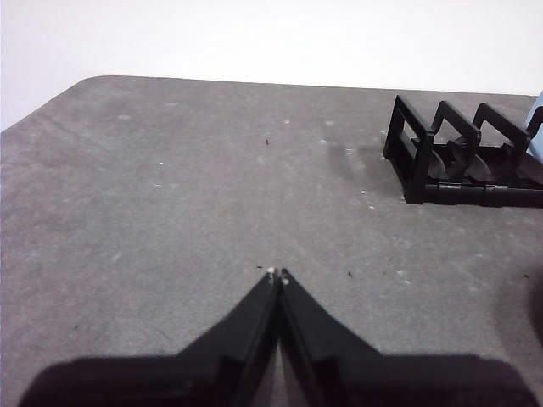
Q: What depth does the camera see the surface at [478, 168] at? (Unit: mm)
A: 422 mm or so.
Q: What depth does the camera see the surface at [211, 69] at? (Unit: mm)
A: 730 mm or so.
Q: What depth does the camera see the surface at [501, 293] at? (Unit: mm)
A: 298 mm or so.
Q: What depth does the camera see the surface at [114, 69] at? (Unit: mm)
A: 727 mm or so.
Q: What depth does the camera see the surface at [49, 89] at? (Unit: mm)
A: 741 mm or so.
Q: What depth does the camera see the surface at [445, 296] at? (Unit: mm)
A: 293 mm or so.
